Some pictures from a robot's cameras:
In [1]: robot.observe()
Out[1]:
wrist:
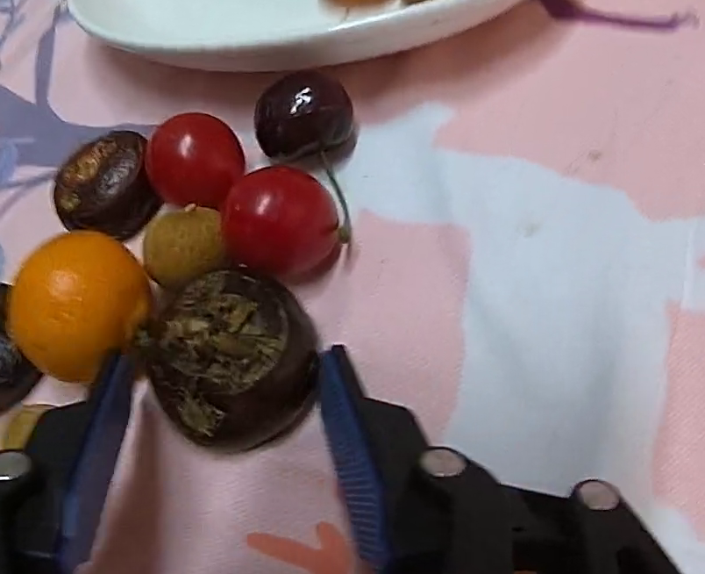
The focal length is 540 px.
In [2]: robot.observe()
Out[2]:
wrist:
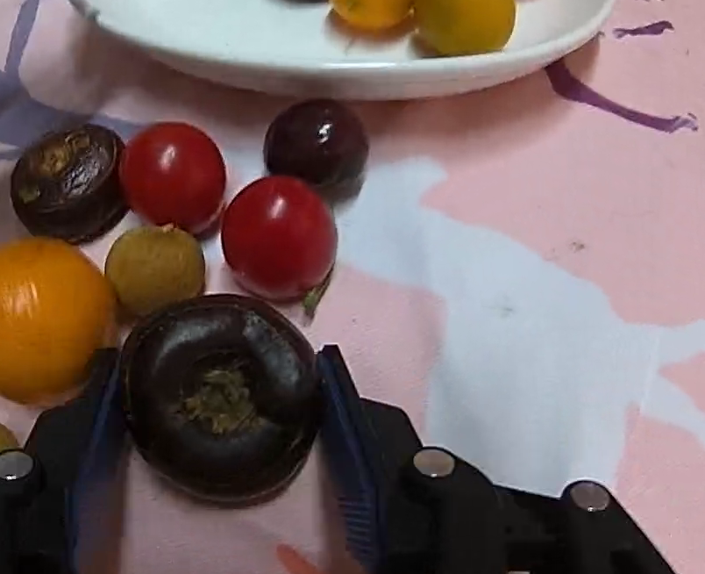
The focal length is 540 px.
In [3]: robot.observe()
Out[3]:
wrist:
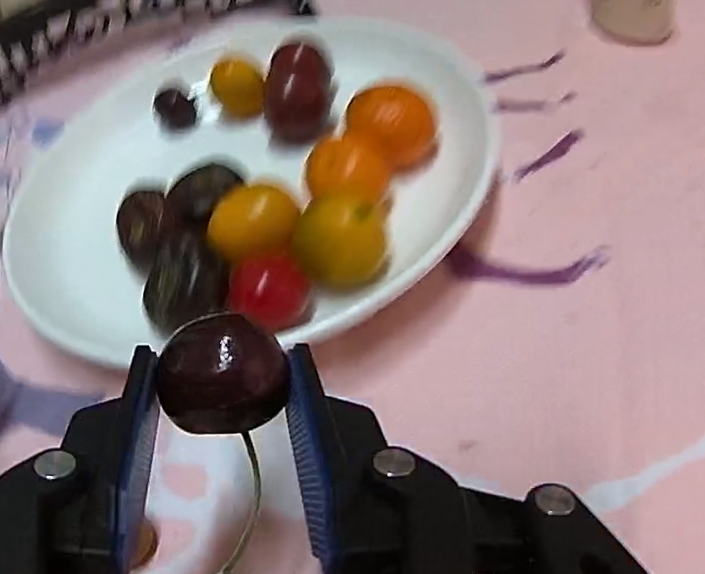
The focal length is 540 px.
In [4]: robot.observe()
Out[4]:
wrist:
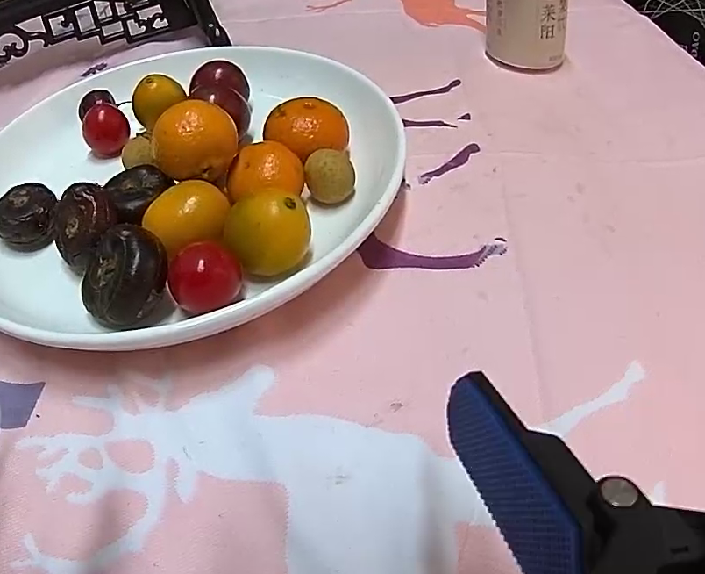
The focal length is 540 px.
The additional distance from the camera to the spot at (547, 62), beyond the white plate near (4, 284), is 13.8 cm.
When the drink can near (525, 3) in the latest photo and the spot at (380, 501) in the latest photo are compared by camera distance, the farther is the drink can near (525, 3) in the latest photo.
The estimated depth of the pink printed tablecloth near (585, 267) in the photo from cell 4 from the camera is 23.3 cm.
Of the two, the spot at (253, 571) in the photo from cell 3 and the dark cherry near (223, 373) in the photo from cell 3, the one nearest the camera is the dark cherry near (223, 373) in the photo from cell 3.
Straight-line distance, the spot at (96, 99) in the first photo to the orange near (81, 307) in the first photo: 13.4 cm.
